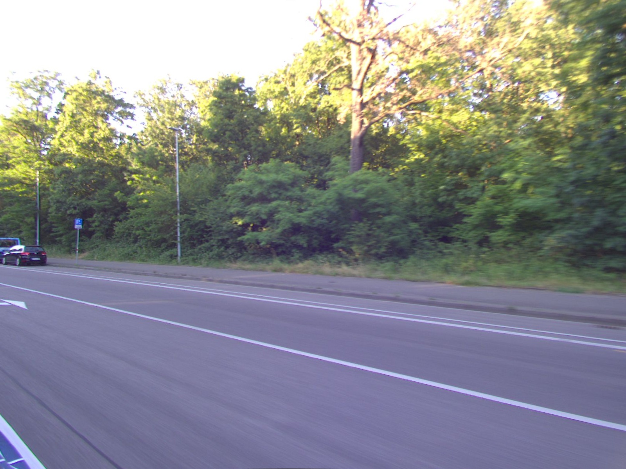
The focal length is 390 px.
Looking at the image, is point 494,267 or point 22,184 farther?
point 22,184

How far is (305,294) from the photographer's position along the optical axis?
43.1ft

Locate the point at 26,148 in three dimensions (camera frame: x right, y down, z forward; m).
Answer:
(-28.75, -8.40, 37.78)

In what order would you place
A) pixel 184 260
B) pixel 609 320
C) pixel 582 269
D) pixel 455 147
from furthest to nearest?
1. pixel 184 260
2. pixel 455 147
3. pixel 582 269
4. pixel 609 320

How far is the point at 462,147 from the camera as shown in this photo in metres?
25.6

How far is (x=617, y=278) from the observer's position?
1295 cm

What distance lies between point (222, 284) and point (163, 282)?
262 cm

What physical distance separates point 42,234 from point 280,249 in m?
33.9

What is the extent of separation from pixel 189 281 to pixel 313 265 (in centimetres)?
575

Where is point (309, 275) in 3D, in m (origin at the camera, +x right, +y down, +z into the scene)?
(-0.18, 1.80, 17.52)

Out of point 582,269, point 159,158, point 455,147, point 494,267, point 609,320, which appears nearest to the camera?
point 609,320

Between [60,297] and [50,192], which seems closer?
[60,297]

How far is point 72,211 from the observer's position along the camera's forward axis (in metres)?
32.7

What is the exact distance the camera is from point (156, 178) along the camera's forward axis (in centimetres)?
2766

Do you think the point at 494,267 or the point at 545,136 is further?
the point at 545,136

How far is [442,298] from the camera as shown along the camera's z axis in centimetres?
1102

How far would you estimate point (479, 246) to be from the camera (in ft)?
63.4

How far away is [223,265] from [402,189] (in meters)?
10.6

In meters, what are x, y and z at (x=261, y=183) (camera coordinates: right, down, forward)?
(-2.91, -2.79, 21.95)

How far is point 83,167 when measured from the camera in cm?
3289

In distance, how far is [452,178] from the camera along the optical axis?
20753 mm

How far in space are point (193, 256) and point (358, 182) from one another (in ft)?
40.3

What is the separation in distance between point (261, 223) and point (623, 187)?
16547 mm
